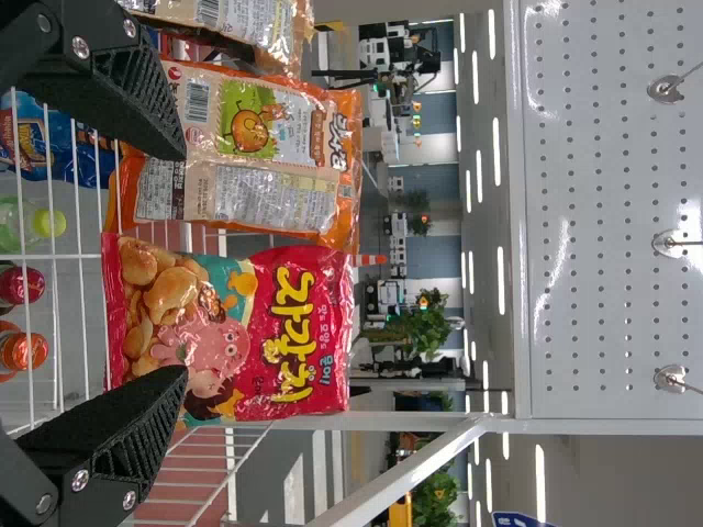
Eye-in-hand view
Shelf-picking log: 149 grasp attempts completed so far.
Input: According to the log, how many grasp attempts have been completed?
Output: 149 grasp attempts
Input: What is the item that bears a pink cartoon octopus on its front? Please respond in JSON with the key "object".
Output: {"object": "bag of snacks"}
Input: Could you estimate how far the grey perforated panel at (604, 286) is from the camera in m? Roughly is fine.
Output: 0.41
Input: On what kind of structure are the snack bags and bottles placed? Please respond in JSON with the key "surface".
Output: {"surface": "white wire shelving"}
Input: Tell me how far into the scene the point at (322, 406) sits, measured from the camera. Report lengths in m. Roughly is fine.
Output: 0.43
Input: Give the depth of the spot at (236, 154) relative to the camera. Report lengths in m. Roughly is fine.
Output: 0.38
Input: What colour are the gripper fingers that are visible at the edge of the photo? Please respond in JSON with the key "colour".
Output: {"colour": "black"}
